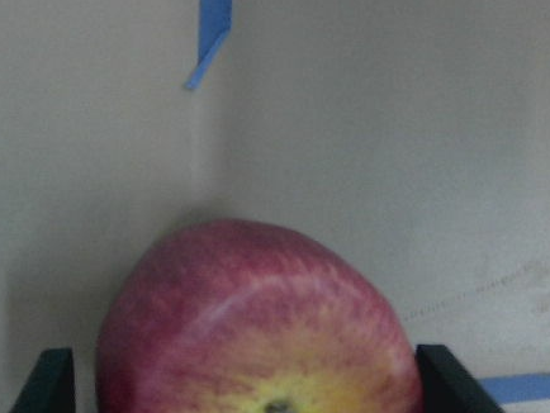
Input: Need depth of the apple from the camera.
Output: 12.1 cm
